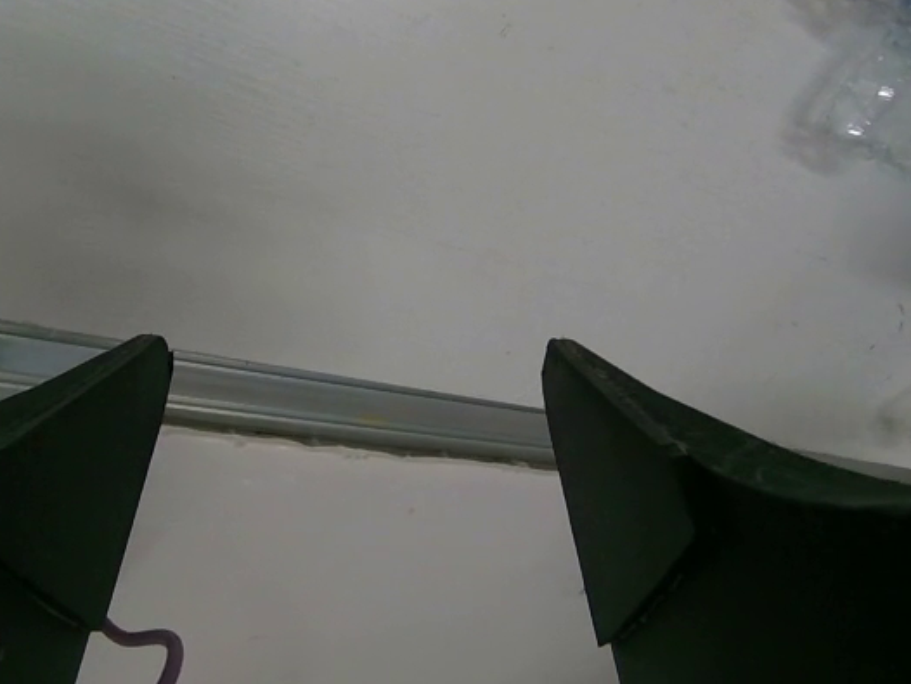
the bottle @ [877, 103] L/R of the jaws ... right
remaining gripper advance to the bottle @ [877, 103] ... 25 centimeters
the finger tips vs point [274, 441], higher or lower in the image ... higher
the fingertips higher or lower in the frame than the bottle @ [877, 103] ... lower
